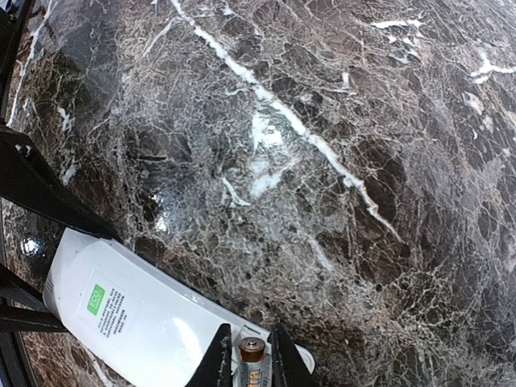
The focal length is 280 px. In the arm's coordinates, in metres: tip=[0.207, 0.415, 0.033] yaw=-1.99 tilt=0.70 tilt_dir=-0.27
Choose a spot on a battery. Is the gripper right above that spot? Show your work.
Battery: pixel (251, 343)
Spot straight below the gripper: (257, 322)
Error right in the image ≈ 0.001 m
Error up in the image ≈ 0.002 m
Image right, in the arm's axes = (cos(yaw), sin(yaw)) = (cos(-1.99), sin(-1.99)) = (-0.407, -0.913)
Image up, in the arm's axes = (-sin(yaw), cos(yaw)) = (0.913, -0.407)
Move = error right · image right + error up · image up = 0.001 · (-0.407, -0.913) + 0.002 · (0.913, -0.407) = (0.001, -0.002) m
Target = tip + move = (0.207, 0.415) + (0.001, -0.002) = (0.208, 0.413) m
Distance to move = √(0.001² + (-0.002)²) = 0.002 m
Lined up (within 0.02 m)? 0.002 < 0.02, so yes
